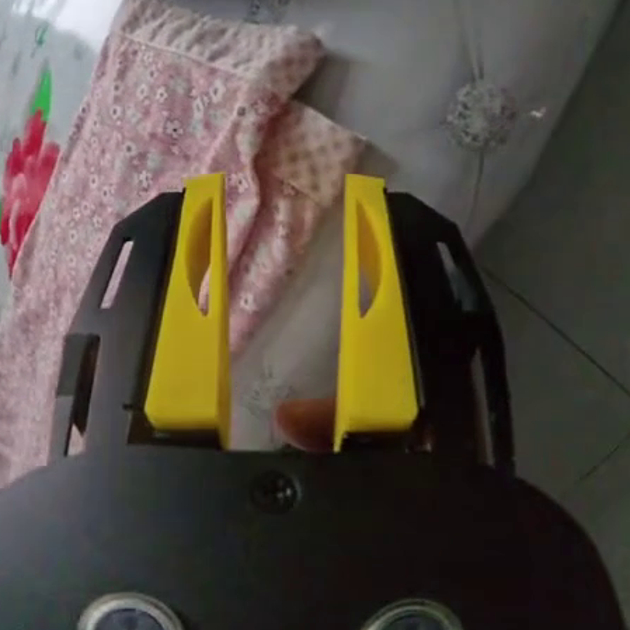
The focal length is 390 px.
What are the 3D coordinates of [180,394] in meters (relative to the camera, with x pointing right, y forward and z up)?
(-0.023, 0.069, -0.015)

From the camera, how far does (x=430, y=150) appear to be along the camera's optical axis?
193mm

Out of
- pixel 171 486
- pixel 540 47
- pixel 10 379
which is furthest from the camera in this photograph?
pixel 10 379

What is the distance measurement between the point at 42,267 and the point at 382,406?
1.547ft

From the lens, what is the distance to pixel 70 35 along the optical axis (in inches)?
13.72

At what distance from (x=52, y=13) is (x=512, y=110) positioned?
62.3 centimetres

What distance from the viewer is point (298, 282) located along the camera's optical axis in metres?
0.25

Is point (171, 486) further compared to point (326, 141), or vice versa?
point (326, 141)

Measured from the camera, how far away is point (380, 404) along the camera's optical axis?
7.1 centimetres

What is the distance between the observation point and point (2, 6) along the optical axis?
18.47 inches

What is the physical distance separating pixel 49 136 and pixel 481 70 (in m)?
0.49

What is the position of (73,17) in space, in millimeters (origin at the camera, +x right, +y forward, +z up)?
(-316, 341, 369)

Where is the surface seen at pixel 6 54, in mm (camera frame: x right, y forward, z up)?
(-570, 457, 438)

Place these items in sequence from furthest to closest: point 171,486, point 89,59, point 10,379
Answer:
point 10,379, point 89,59, point 171,486

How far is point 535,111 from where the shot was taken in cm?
18.0

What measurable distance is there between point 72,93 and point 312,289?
1.267ft

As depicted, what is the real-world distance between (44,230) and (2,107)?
0.33m

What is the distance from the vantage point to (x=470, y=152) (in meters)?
0.19

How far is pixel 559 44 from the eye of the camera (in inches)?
6.30

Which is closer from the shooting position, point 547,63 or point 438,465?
point 438,465

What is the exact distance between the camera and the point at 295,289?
25.1 centimetres

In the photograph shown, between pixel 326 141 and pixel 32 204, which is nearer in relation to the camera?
pixel 326 141
